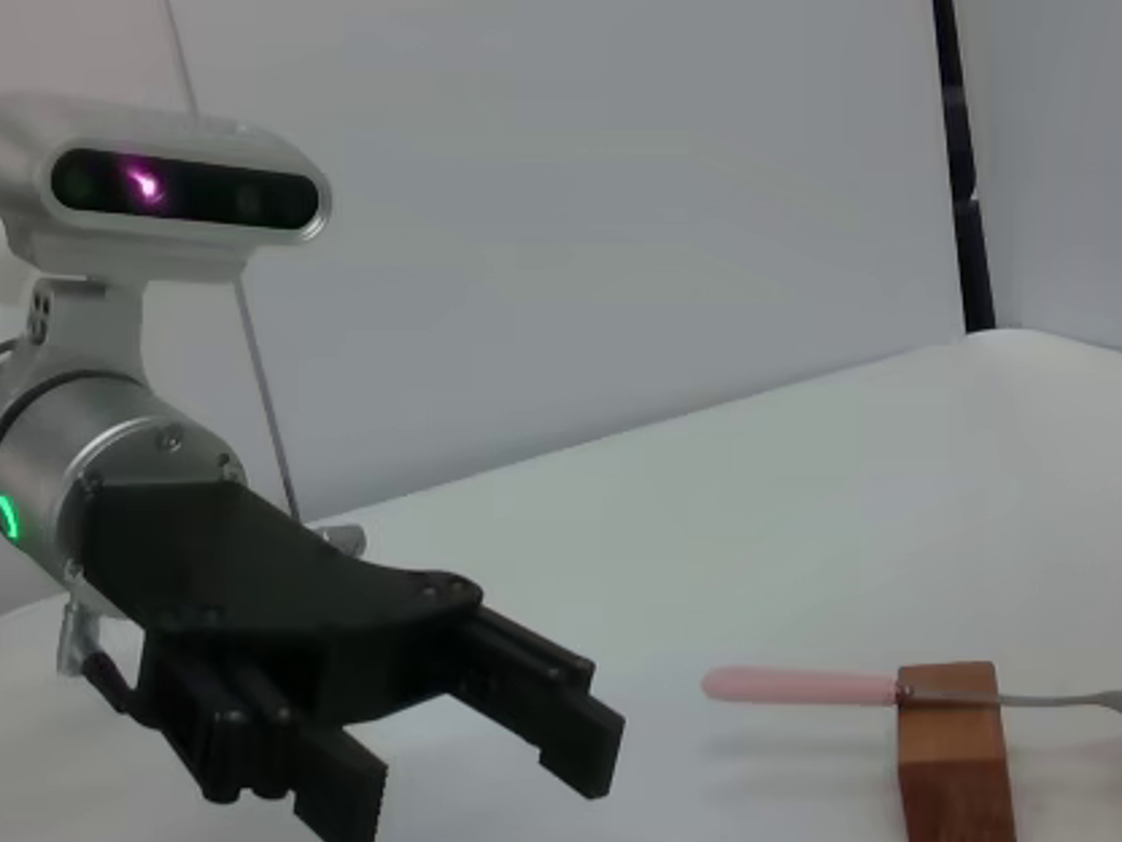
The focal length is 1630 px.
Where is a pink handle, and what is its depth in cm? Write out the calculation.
Location: (734, 681)
Opposite edges: (702, 684), (896, 688)
Apparent size = sqrt((896 - 702)**2 + (688 - 684)**2) = 194 px
Real size ~ 5.9 cm
Depth = focal length * real size / apparent size = 1630 * 5.9 / 194 = 49.6 cm
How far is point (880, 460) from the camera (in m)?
0.777
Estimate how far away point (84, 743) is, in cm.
63.7
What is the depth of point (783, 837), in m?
0.481
